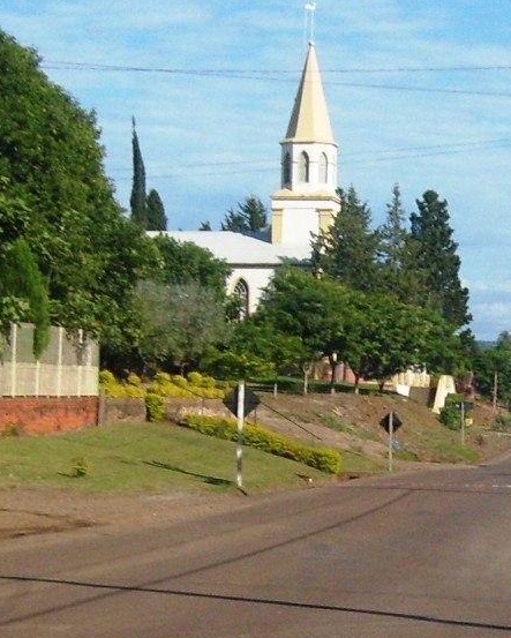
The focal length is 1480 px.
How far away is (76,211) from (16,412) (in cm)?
724

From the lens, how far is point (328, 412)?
6845 cm

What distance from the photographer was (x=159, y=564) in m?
17.3

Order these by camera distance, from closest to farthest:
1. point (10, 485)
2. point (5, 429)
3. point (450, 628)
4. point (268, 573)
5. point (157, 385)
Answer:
point (450, 628)
point (268, 573)
point (10, 485)
point (5, 429)
point (157, 385)

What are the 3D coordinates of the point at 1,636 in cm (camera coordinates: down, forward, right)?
(242, 1161, -194)

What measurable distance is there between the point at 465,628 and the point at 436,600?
5.74 ft

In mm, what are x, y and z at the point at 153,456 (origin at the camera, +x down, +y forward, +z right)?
(3387, 37116, -2508)

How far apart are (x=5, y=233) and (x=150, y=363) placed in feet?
116

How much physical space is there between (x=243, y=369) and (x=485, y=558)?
53172mm

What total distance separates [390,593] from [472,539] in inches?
263

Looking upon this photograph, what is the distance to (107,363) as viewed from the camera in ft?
228

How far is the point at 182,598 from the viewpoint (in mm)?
14166

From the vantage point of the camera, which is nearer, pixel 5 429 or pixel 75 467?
pixel 75 467

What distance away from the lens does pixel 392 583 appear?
15.8 m

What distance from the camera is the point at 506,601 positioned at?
14.5 metres

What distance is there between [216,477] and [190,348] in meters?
36.5

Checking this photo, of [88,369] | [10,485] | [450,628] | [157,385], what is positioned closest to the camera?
[450,628]

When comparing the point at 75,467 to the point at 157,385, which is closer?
the point at 75,467

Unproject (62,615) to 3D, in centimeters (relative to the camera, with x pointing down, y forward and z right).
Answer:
(250, 1276, -162)

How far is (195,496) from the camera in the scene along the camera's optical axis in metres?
29.7

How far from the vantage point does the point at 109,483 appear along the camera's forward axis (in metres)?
29.3

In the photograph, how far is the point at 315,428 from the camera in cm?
6097

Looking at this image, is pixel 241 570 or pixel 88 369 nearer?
pixel 241 570
